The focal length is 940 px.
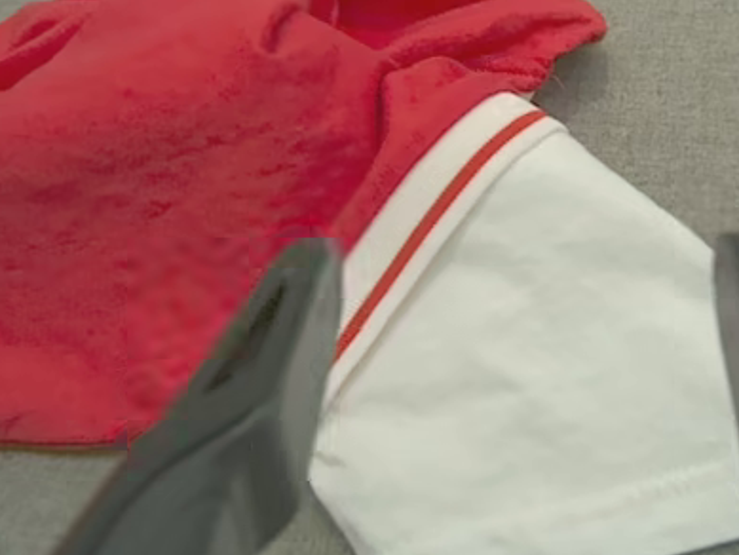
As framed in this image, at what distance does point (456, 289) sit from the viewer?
0.225 metres

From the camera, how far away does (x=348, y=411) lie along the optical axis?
0.738 feet

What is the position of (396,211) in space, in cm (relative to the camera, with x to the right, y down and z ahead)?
(0.7, -1.6, 22.8)

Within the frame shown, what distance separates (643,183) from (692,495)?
10.1 centimetres

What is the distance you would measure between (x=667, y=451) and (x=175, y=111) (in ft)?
0.467

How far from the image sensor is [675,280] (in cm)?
21.8

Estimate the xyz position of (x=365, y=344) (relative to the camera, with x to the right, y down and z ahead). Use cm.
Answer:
(0.0, 1.6, 22.7)

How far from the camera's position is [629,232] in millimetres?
221

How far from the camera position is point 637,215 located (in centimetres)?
22.2

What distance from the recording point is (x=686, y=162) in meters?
0.276

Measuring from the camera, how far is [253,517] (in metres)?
0.086

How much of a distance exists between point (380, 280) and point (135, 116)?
2.89 inches

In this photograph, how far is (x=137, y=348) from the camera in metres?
0.253

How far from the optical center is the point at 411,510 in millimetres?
214

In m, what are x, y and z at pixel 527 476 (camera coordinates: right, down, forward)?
(0.036, 0.044, 0.212)
